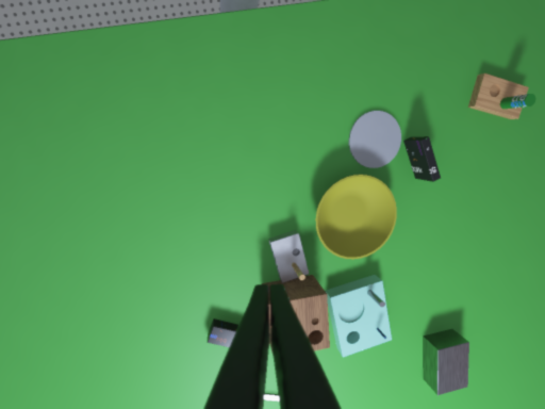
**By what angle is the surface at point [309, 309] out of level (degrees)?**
0

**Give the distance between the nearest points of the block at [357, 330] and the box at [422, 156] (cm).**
18.3

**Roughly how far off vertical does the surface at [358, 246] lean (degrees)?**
42

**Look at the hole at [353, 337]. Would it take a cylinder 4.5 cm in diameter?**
no

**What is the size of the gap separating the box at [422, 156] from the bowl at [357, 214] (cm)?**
6.4

